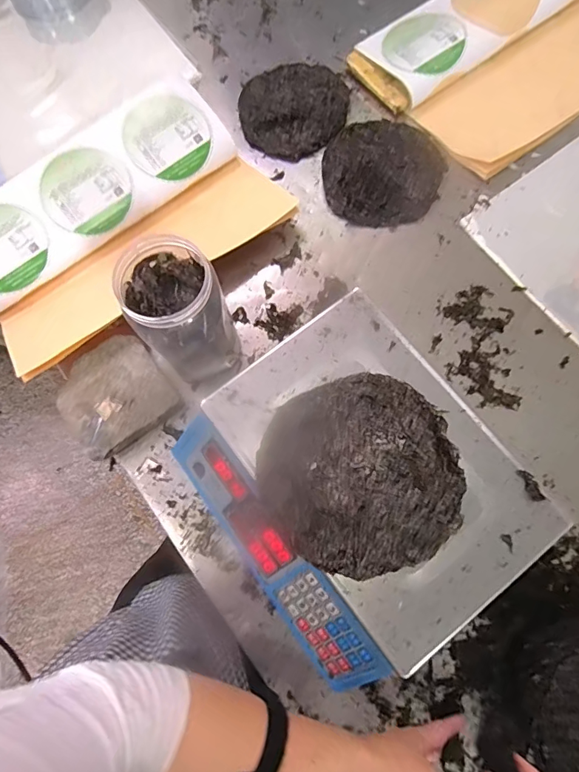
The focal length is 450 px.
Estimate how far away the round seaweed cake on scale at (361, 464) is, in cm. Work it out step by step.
Edges: (255, 476), (465, 476)
True span: about 20.9 cm
Apparent span = 465 - 255 = 210 px
Depth = focal length * true span / apparent span = 450 * 20.9 / 210 = 44.8 cm
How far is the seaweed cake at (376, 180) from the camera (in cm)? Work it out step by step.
Edges: (321, 170), (447, 170)
True span: about 21.4 cm
Apparent span = 447 - 321 = 126 px
Depth = focal length * true span / apparent span = 450 * 21.4 / 126 = 76.4 cm
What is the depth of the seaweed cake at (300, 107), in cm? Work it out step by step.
Edges: (237, 109), (349, 109)
True span: about 20.0 cm
Apparent span = 349 - 237 = 112 px
Depth = focal length * true span / apparent span = 450 * 20.0 / 112 = 80.4 cm
